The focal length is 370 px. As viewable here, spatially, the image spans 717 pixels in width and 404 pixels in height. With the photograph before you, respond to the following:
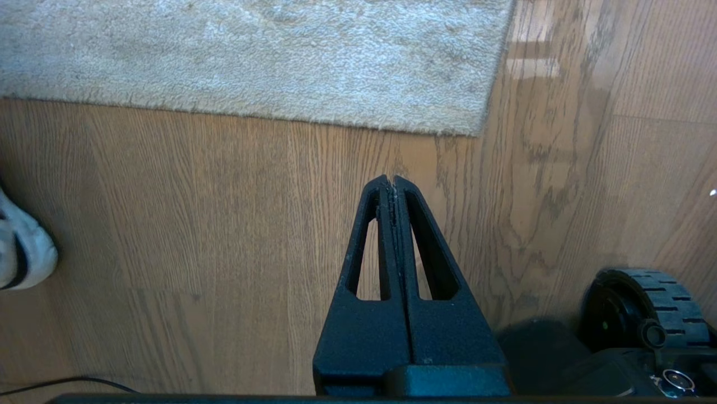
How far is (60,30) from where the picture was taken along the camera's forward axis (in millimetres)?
405

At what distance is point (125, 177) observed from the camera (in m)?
0.49

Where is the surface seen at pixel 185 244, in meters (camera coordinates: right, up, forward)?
(-0.254, -0.052, 0.525)

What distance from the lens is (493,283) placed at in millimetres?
531

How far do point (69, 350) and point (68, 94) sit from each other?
48.2cm

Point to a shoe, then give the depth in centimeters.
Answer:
(22, 253), 51.0 centimeters

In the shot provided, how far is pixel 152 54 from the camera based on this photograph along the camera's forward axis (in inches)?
16.15

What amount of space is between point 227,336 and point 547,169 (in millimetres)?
546

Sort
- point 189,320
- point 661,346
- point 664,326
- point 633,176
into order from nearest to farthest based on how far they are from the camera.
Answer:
1. point 661,346
2. point 664,326
3. point 633,176
4. point 189,320

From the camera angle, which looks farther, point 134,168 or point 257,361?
point 257,361

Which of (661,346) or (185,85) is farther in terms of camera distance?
(185,85)

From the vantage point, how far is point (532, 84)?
416mm

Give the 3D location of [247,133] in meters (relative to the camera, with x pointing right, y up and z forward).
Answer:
(-0.140, 0.094, 0.452)

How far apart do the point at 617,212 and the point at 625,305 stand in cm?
12.2

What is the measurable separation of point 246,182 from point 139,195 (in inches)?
6.19

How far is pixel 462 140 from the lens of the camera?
0.45m

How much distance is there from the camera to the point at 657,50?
394 millimetres

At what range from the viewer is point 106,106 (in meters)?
0.45
